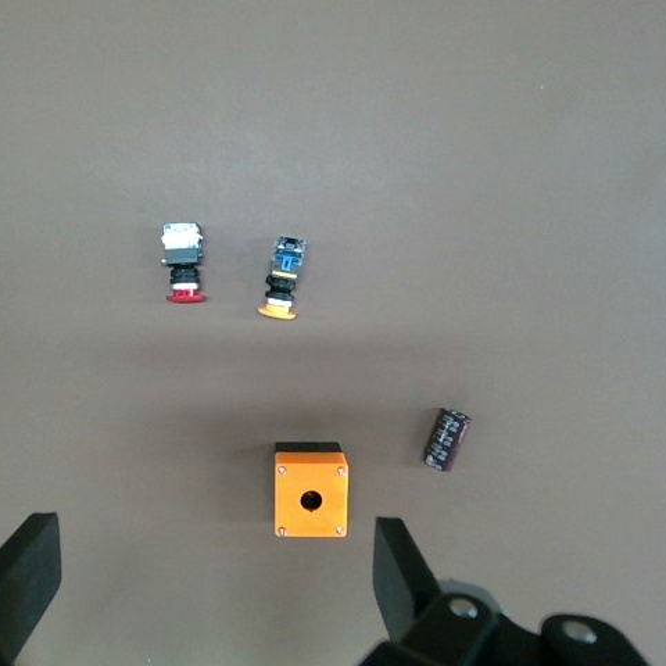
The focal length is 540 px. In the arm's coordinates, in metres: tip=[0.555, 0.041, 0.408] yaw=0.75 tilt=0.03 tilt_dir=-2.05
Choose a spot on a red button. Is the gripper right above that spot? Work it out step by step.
Red button: at (182, 262)
Where the gripper would land: (256, 342)
Offset right in the picture ≈ -0.072 m
Offset up in the picture ≈ 0.084 m
Picture right, in the arm's axes = (cos(yaw), sin(yaw)) = (cos(0.75), sin(0.75)) = (0.732, 0.682)
Picture up, in the arm's axes = (-sin(yaw), cos(yaw)) = (-0.682, 0.732)
Move = offset right * picture right + offset up * picture up = -0.072 * (0.732, 0.682) + 0.084 * (-0.682, 0.732) = (-0.110, 0.012) m
Target = tip + move = (0.555, 0.041) + (-0.110, 0.012) = (0.445, 0.053) m
Distance to move = sqrt((-0.110)^2 + 0.012^2) = 0.111 m
Lined up (within 0.02 m)? 0.111 >= 0.02, so no
